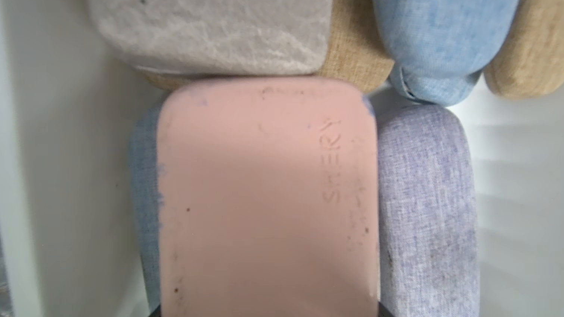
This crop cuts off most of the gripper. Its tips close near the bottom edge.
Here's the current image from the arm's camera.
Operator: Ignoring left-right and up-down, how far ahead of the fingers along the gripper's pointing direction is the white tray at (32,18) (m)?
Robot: 0.014 meters.
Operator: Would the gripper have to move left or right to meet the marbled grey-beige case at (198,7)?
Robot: Left.
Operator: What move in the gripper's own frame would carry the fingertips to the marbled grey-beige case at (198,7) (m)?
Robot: Left: 0.020 meters, then up: 0.093 meters, then forward: 0.014 meters.
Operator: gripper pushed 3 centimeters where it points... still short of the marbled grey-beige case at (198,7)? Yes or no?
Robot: No.
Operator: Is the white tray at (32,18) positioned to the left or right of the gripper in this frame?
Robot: Left.
